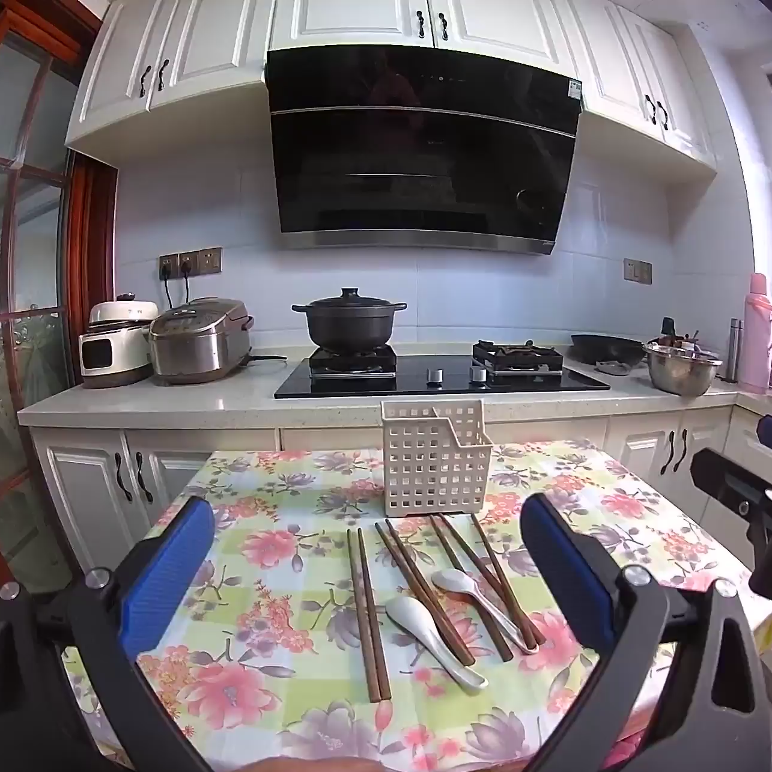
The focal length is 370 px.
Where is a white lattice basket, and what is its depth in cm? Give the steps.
Location: (433, 463)
Endpoints: (384, 459), (490, 456)
Size in pixels = sqrt((490 - 384)**2 + (459 - 456)**2) = 106 px
True size ~ 14.0 cm
Depth = focal length * true size / size in pixels = 370 * 14.0 / 106 = 48.9 cm
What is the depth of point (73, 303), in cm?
102.3
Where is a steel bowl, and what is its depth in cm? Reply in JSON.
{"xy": [682, 367], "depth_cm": 68.7}
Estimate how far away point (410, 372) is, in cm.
94.9
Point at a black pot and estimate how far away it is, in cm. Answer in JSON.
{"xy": [349, 322], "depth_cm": 86.7}
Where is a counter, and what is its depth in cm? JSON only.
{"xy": [160, 403], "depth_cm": 74.1}
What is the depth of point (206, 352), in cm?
88.3
